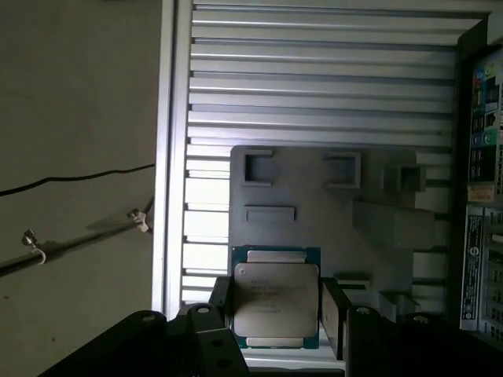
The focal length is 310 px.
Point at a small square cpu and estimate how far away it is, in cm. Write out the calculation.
Pixel: (277, 279)
Edge pixels: (274, 347), (276, 246)
Size in pixels = √((276 − 274)² + (347 − 246)²) = 101 px
Physical size ≈ 5.1 cm
Distance from the camera = focal length × physical size ÷ size in pixels = 310 × 5.1 ÷ 101 = 15.7 cm
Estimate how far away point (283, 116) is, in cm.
36.9
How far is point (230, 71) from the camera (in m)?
0.369
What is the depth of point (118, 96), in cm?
120.5
